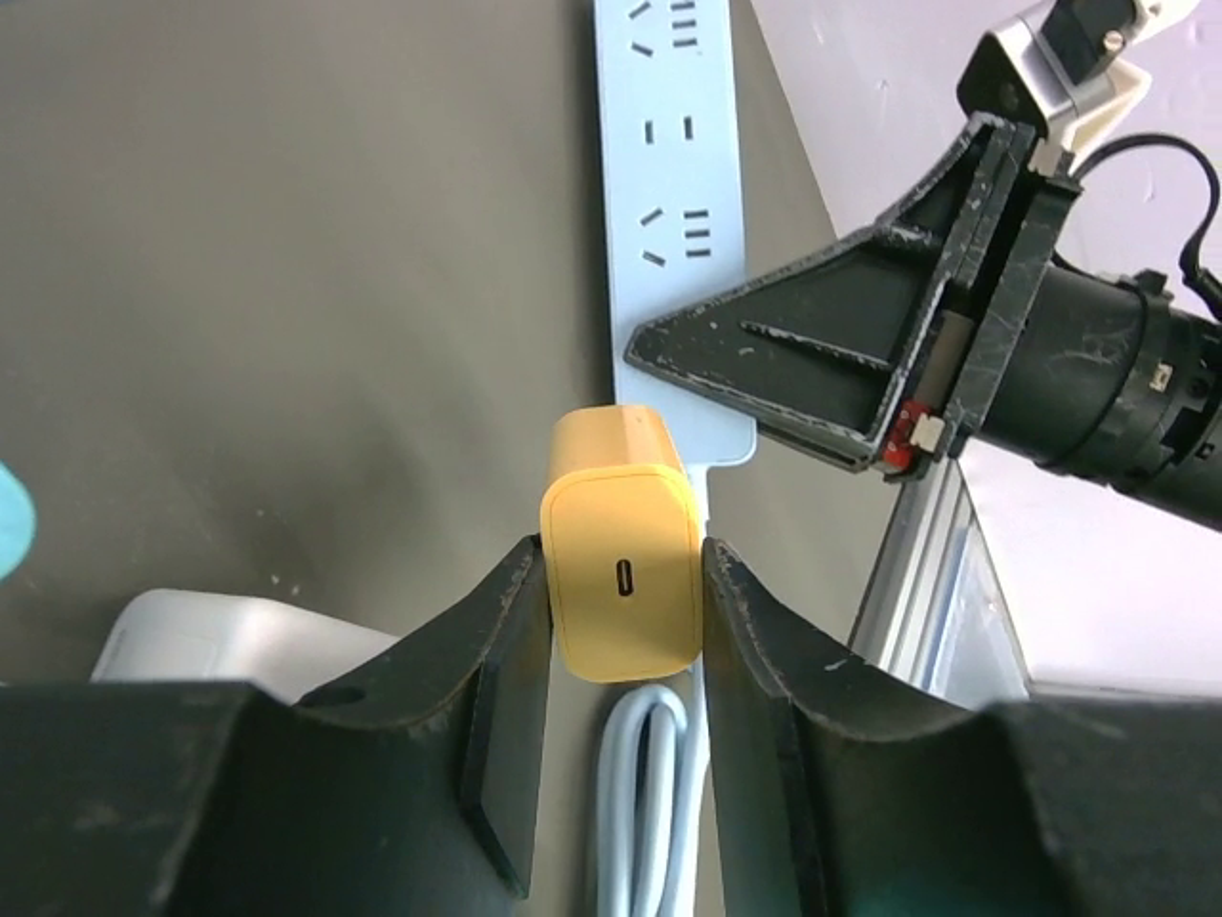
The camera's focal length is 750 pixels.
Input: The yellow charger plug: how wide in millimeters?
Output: Approx. 28 mm
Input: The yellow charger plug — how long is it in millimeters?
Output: Approx. 54 mm
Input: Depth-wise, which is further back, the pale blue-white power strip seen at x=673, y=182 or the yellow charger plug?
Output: The pale blue-white power strip
